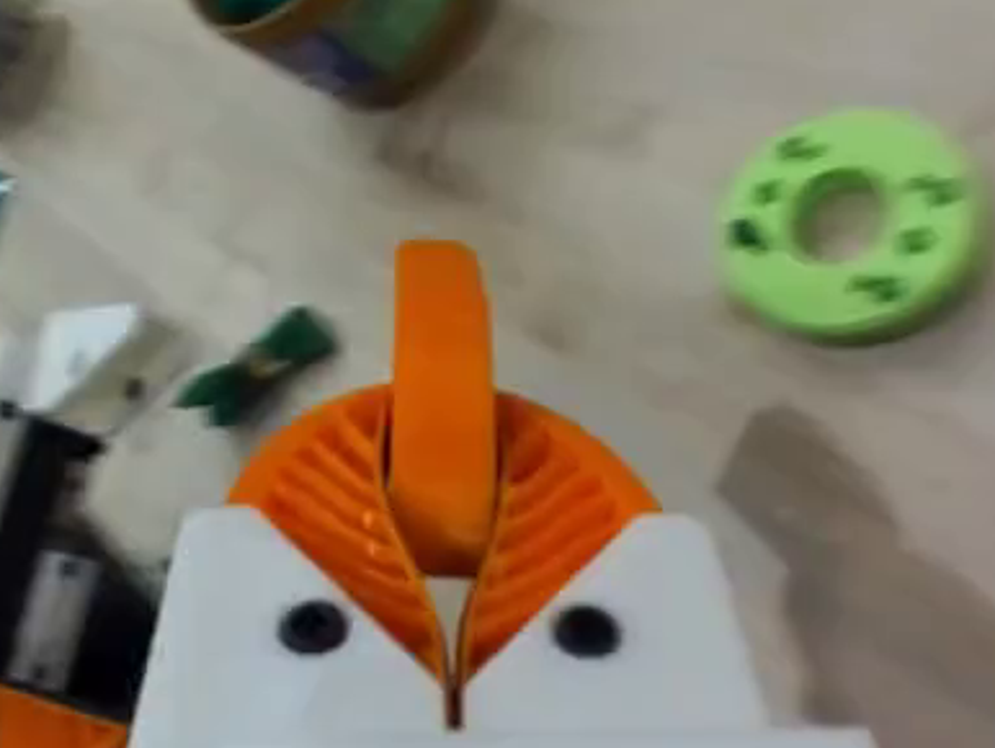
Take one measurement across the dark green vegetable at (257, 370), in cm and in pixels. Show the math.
Actual span ~ 8.6 cm
Edges: (202, 410), (325, 322)
Span in pixels = sqrt((325 - 202)**2 + (410 - 322)**2) = 151 px
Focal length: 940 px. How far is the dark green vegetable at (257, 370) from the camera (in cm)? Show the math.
Distance from the camera = focal length * actual span / span in pixels = 940 * 8.6 / 151 = 53.5 cm
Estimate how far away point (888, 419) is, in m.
0.33
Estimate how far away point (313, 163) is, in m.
0.57
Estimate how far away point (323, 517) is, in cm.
17.0
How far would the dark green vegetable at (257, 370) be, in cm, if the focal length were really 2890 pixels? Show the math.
Distance from the camera = focal length * actual span / span in pixels = 2890 * 8.6 / 151 = 164.6 cm
